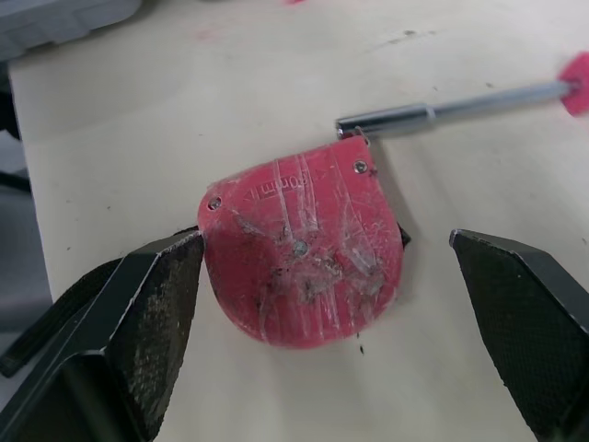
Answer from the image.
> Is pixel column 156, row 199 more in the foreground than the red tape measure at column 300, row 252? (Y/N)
N.
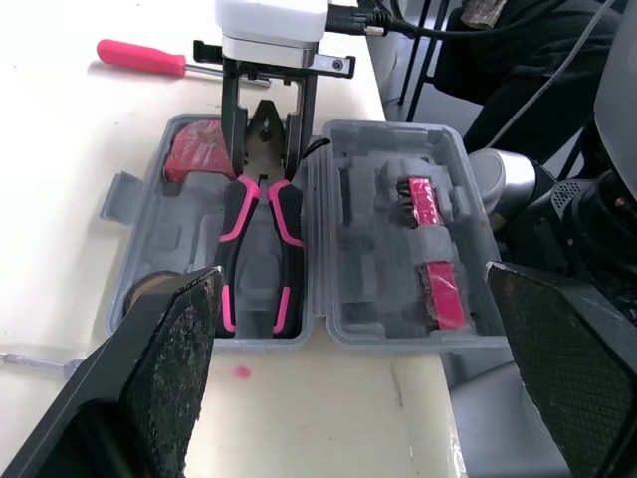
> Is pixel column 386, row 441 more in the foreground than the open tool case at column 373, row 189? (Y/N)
Y.
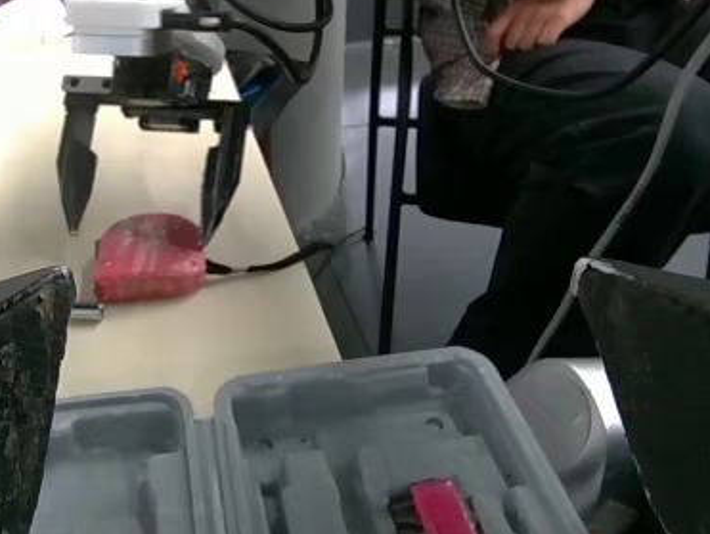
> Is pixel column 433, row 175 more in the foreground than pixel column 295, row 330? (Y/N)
N.
